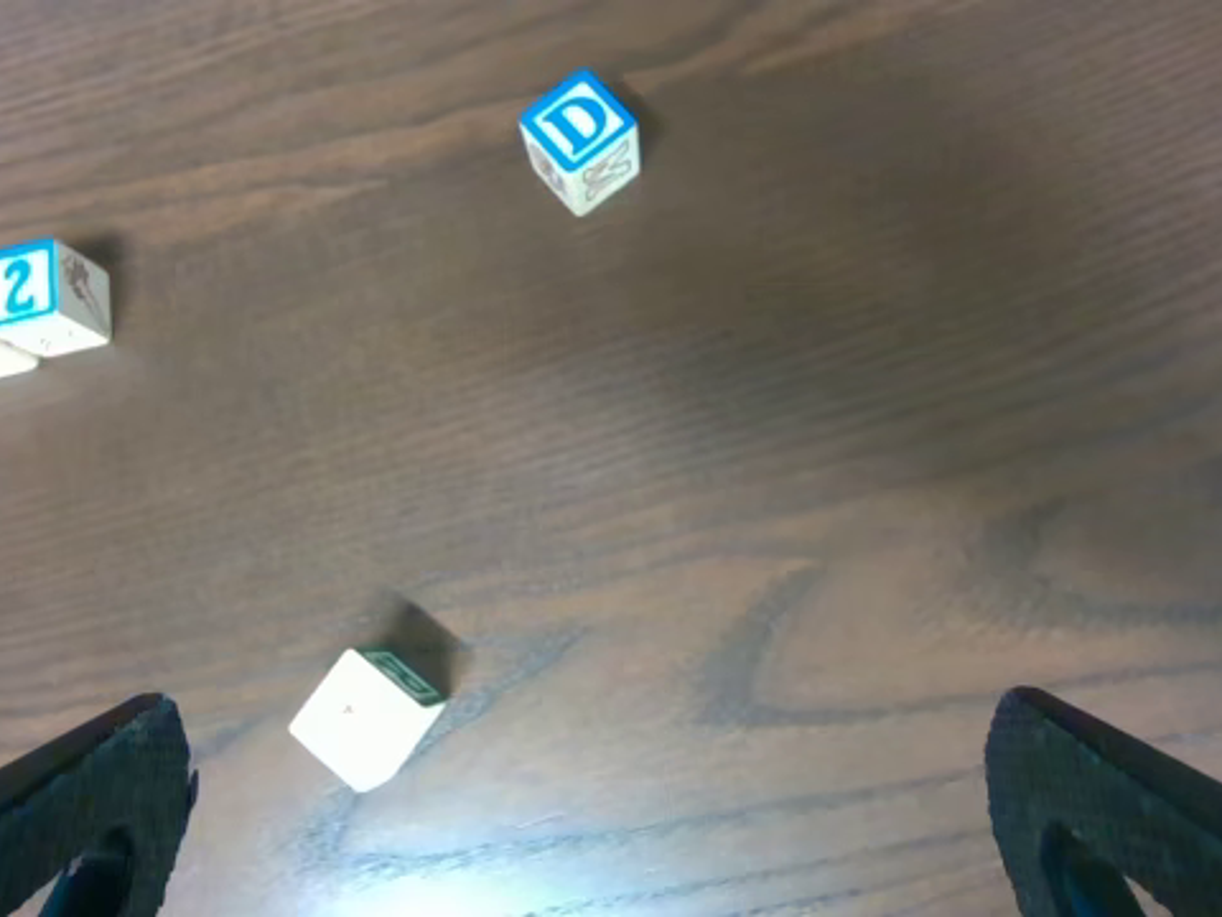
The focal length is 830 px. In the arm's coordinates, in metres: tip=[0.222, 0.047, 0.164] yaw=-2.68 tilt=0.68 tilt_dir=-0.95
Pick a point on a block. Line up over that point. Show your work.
Block: pixel (579, 128)
Going straight down, the gripper lands at: (645, 695)
Offset right in the image ≈ -0.018 m
Offset up in the image ≈ 0.182 m
Image right, in the arm's axes = (cos(yaw), sin(yaw)) = (cos(-2.68), sin(-2.68)) = (-0.895, -0.445)
Image up, in the arm's axes = (-sin(yaw), cos(yaw)) = (0.445, -0.895)
Move = offset right * image right + offset up * image up = -0.018 * (-0.895, -0.445) + 0.182 * (0.445, -0.895) = (0.097, -0.155) m
New position = tip + move = (0.222, 0.047) + (0.097, -0.155) = (0.319, -0.108) m
Length of the move = sqrt(0.097^2 + (-0.155)^2) = 0.183 m
Lined up before the move (within 0.02 m)? 0.183 >= 0.02, so no
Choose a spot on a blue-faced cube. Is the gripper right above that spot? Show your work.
Blue-faced cube: pixel (42, 309)
Going straight down, the gripper lands at: (645, 695)
Offset right in the image ≈ -0.204 m
Offset up in the image ≈ 0.126 m
Image right, in the arm's axes = (cos(yaw), sin(yaw)) = (cos(-2.68), sin(-2.68)) = (-0.895, -0.445)
Image up, in the arm's axes = (-sin(yaw), cos(yaw)) = (0.445, -0.895)
Move = offset right * image right + offset up * image up = -0.204 * (-0.895, -0.445) + 0.126 * (0.445, -0.895) = (0.239, -0.022) m
New position = tip + move = (0.222, 0.047) + (0.239, -0.022) = (0.461, 0.025) m
Length of the move = sqrt(0.239^2 + (-0.022)^2) = 0.240 m
Lined up (within 0.02 m)? 0.240 >= 0.02, so no
